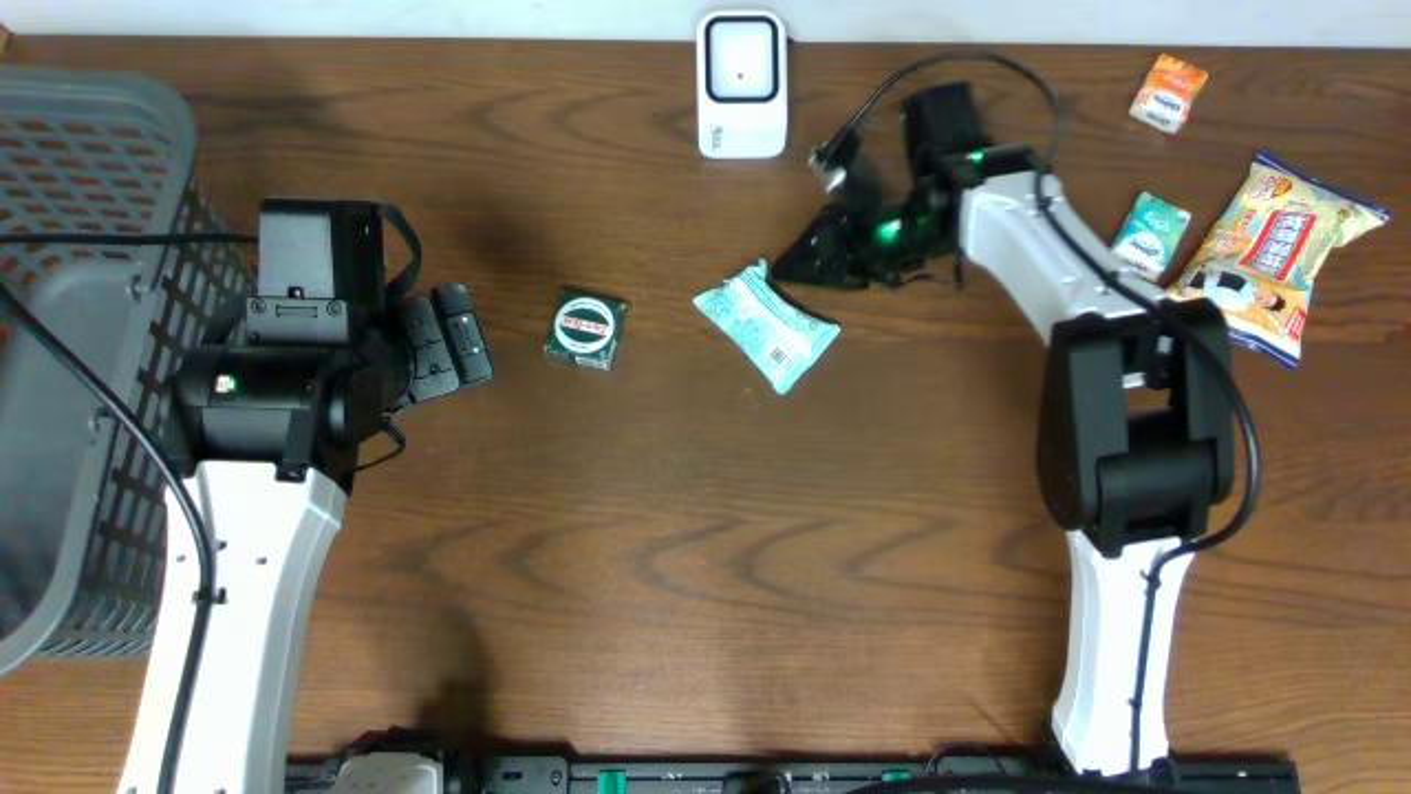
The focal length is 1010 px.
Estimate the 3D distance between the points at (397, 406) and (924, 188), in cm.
40.2
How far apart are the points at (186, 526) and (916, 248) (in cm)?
58.0
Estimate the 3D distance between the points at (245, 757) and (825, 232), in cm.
61.5
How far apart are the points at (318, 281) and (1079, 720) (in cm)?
54.8
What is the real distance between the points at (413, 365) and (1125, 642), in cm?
47.1
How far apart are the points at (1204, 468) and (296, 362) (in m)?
0.478
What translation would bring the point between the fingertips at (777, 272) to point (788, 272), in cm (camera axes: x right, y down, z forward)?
0.9, 0.2, -1.5
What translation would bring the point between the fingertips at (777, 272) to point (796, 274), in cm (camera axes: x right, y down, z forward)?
1.6, 0.5, -2.3
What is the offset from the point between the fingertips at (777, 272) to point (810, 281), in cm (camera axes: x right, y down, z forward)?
2.6, 1.2, -3.7
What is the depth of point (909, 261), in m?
0.833
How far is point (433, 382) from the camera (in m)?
0.635
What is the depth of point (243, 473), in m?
0.437
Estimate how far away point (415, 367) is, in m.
0.629
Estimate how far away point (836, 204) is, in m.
0.828
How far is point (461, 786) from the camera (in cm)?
69.8
